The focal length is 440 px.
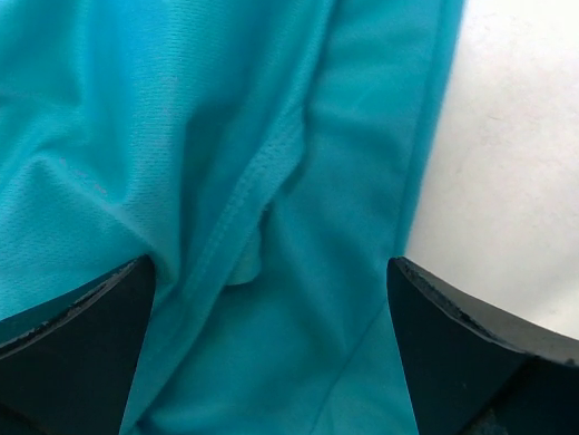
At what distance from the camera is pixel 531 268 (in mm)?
182

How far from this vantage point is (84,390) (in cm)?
9.7

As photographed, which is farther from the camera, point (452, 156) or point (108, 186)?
point (452, 156)

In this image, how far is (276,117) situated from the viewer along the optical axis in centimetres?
16.2

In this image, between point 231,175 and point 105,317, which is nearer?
point 105,317

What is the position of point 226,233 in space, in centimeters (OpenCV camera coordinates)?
(-2.3, 0.6, 15.9)

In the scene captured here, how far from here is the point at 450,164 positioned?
0.587 ft

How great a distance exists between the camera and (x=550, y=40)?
17.8 cm

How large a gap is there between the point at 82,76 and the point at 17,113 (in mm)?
27

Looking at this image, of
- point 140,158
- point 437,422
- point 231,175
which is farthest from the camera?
point 231,175

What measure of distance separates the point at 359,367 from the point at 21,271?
0.422 feet

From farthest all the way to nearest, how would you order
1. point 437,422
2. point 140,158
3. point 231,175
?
point 231,175 → point 140,158 → point 437,422

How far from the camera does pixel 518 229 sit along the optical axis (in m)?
0.18

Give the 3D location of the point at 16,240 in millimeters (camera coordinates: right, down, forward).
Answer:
(-89, 7, 140)

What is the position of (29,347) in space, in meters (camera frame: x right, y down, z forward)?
(-0.046, 0.023, 0.077)

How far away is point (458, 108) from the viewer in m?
0.18

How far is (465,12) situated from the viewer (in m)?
0.18

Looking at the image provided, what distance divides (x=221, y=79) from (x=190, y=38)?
0.053ft

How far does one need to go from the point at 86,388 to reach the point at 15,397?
2.7cm

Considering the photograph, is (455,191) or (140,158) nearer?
(140,158)

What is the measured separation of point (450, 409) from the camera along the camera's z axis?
3.67 inches

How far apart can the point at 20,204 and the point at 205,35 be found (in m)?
0.08

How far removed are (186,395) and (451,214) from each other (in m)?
0.13
